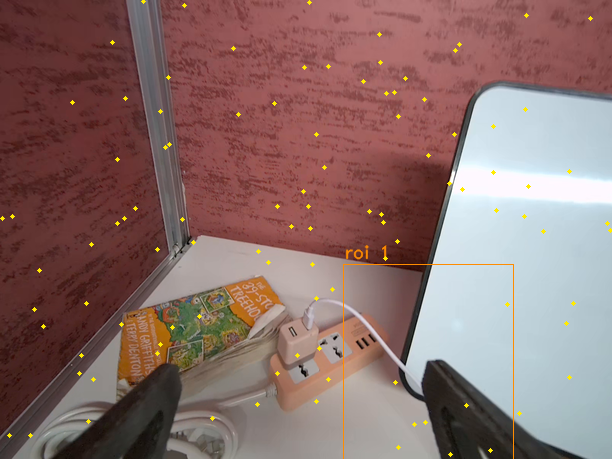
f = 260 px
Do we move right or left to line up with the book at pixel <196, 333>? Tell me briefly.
Left, judging by the image.
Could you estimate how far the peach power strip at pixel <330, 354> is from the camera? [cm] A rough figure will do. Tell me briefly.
Somewhere near 31 centimetres.
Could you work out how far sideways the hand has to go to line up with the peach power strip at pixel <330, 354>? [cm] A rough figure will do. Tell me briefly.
3 centimetres right.
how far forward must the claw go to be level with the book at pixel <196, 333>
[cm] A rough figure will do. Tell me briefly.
Something like 17 centimetres.
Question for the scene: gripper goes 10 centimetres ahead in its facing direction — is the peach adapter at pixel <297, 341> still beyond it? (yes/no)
Yes
